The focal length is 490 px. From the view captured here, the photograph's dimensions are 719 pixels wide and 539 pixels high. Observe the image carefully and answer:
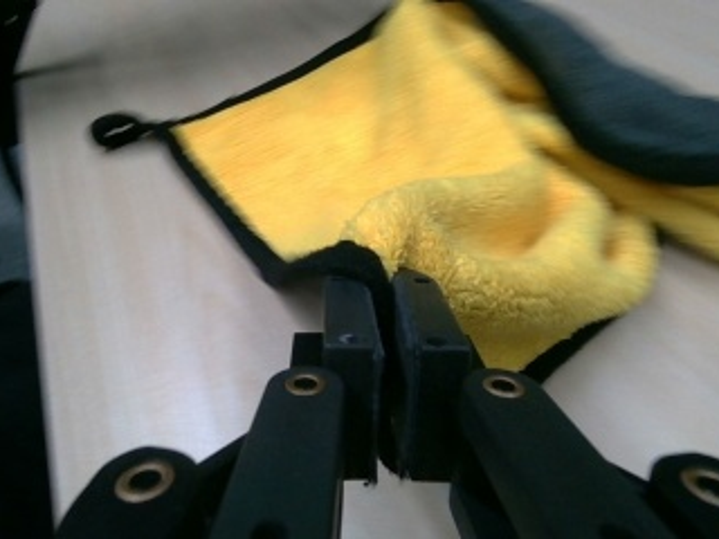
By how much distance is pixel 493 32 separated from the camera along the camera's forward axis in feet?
0.749

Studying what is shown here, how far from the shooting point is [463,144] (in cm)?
19.6

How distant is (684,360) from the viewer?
0.534 feet

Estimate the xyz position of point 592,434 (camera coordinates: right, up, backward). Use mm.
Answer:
(70, -50, -152)

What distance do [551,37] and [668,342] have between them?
0.426 feet

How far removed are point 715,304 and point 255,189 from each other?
0.603 feet

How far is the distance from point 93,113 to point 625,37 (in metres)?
0.305

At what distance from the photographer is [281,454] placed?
56 mm

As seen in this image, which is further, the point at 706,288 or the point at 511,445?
the point at 706,288

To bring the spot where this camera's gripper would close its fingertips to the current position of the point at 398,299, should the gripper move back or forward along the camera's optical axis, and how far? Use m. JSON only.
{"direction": "back", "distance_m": 0.021}

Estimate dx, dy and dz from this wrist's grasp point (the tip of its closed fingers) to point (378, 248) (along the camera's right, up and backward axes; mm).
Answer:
(3, 12, -6)

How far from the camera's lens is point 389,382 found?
0.088 metres

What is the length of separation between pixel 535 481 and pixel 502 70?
0.670 feet

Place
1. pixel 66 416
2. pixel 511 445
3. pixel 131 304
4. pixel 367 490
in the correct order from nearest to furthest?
pixel 511 445 < pixel 367 490 < pixel 66 416 < pixel 131 304

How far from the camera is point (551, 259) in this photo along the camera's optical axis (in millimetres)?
139

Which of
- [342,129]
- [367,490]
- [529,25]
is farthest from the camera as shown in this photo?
[342,129]

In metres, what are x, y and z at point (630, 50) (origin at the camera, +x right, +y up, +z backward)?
(0.141, 0.115, -0.264)

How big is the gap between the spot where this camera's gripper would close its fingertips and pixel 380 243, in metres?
0.015

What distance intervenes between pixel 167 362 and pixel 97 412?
0.094 ft

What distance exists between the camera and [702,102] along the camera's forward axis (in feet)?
0.580

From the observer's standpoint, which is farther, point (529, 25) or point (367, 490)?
point (529, 25)

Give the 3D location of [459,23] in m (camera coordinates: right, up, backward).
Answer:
(0.049, 0.122, -0.245)

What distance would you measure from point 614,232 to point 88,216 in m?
0.228

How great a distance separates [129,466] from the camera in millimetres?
56

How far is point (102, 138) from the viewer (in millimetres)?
260

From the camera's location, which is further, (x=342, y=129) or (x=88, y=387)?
(x=342, y=129)

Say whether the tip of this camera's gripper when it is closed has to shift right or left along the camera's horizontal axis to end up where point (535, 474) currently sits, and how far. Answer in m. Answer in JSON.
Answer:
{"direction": "right", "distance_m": 0.018}
